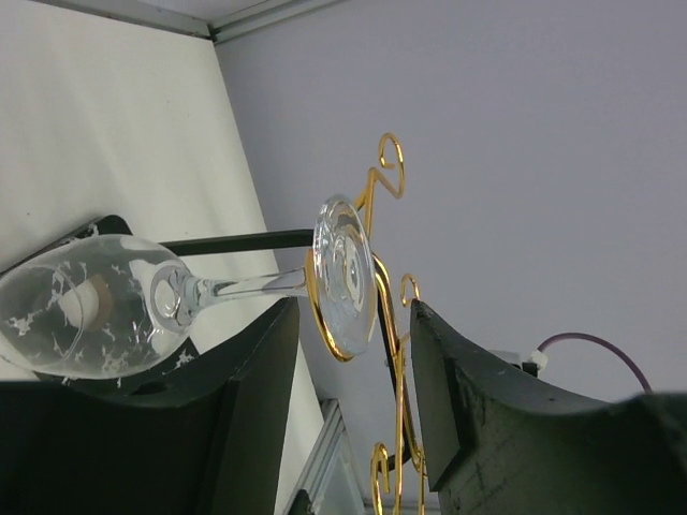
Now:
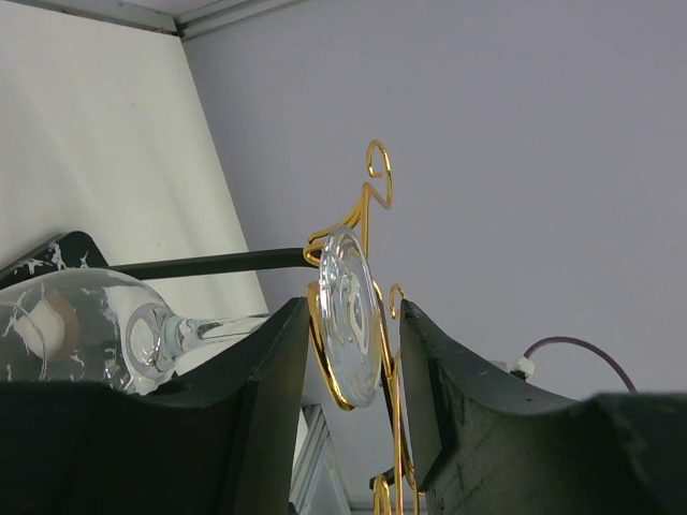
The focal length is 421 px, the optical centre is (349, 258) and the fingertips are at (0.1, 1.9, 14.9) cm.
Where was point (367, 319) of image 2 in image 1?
[363, 278]
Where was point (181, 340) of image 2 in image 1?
[199, 297]
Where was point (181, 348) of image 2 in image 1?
[198, 304]
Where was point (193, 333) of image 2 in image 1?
[209, 291]
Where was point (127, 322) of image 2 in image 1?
[151, 281]
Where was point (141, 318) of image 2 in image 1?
[163, 278]
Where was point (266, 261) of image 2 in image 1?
[282, 240]
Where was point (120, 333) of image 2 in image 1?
[144, 292]
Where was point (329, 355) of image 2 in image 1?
[323, 312]
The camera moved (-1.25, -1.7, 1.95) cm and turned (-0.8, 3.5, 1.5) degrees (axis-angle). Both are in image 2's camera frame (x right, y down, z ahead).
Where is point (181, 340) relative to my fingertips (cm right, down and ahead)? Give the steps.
In image 1: (199, 297)
Lens distortion: small
Without the rotation = (199, 297) rotated by (0.8, -3.5, -1.5) degrees = (171, 296)
Parallax in y = 296 − 340 = -44 px
Pixels from centre = 296 − 258 = 38 px
Depth = (focal length × move down − pixels from centre × move ahead) / parallax = (421 × (-1.7) − 38 × 1.95) / (-44) = (-715.7 − 74.1) / (-44) = -789.8 / (-44) = 17.9 cm
Right of the camera = (x − centre x) × depth / focal length = (181 − 349) × 17.9 / 421 = -7.1 cm
Down from the camera = (y − centre y) × depth / focal length = (340 − 258) × 17.9 / 421 = 3.5 cm
From the fingertips = (right, down, depth) − fingertips = (-7.1, 3.5, 17.9) − (0.1, 1.9, 14.9) = (-7.2, 1.6, 3.0) cm
Between the fingers? no
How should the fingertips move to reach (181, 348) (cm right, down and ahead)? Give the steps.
In image 1: (198, 304)
Lens distortion: small
Without the rotation = (198, 304) rotated by (0.8, -3.5, -1.5) degrees = (170, 303)
Parallax in y = 303 − 348 = -45 px
Pixels from centre = 303 − 258 = 45 px
Depth = (focal length × move down − pixels from centre × move ahead) / parallax = (421 × (-1.7) − 45 × 1.95) / (-45) = (-715.7 − 87.75) / (-45) = -803.45 / (-45) = 17.9 cm
Right of the camera = (x − centre x) × depth / focal length = (181 − 349) × 17.9 / 421 = -7.1 cm
Down from the camera = (y − centre y) × depth / focal length = (348 − 258) × 17.9 / 421 = 3.8 cm
From the fingertips = (right, down, depth) − fingertips = (-7.1, 3.8, 17.9) − (0.1, 1.9, 14.9) = (-7.2, 1.9, 3.0) cm
Between the fingers? no
